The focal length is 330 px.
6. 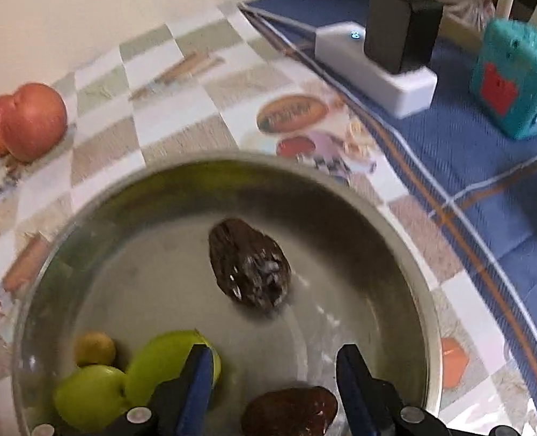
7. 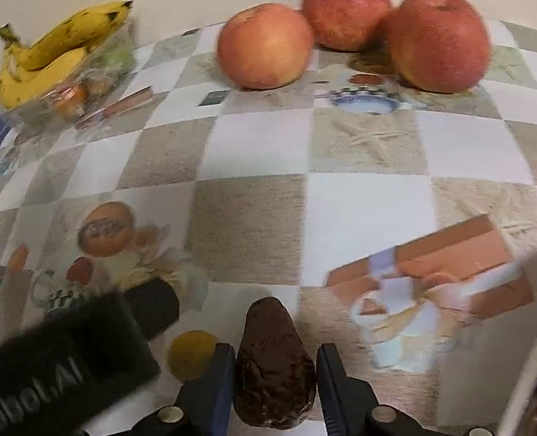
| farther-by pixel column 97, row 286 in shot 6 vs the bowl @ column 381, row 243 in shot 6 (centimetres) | 3.7 |
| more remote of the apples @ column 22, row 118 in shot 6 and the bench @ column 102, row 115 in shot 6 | bench |
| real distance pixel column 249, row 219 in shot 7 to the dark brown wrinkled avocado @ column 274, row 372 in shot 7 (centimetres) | 8.6 |
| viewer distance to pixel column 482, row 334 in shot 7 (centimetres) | 11.6 |
